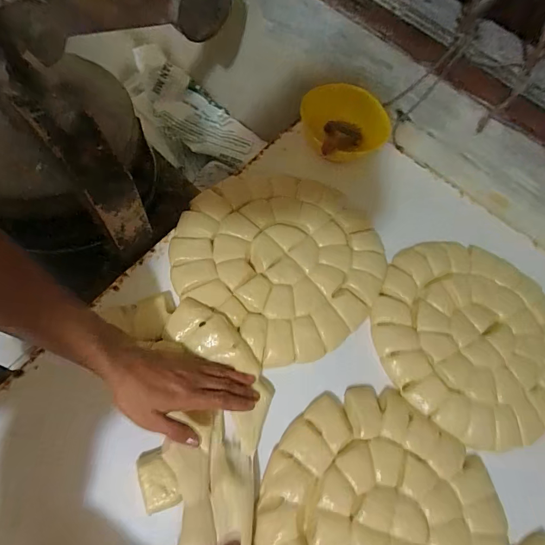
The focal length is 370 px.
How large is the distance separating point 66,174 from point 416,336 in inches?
21.98

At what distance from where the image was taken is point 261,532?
452mm

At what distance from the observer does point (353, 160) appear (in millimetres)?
688

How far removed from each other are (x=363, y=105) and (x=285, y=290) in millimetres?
409

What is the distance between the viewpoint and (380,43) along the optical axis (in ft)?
2.064

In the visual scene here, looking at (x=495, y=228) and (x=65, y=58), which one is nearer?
(x=65, y=58)

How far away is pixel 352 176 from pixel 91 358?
0.531 metres

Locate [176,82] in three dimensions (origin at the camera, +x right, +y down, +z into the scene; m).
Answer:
(-0.245, -0.483, 0.944)

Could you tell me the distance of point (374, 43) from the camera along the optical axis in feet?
2.081

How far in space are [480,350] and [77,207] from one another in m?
0.619

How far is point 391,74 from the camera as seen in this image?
655mm

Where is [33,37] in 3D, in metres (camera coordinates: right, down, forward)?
(-0.287, -0.282, 0.447)

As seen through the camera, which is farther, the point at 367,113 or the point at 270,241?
the point at 367,113

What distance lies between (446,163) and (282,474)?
24.14 inches

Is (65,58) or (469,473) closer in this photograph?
(469,473)

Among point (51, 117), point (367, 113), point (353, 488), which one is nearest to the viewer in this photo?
point (51, 117)

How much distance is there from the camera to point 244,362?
51.9 centimetres

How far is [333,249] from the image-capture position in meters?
0.599

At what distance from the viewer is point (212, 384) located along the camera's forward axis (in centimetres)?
46.8

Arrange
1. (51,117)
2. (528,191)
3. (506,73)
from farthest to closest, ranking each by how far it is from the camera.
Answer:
(528,191) → (506,73) → (51,117)

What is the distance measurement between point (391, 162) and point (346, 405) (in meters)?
0.453

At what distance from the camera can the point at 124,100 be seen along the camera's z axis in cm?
59.9

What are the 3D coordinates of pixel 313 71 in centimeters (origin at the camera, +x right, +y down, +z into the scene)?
(8.2, -39.9, 74.0)
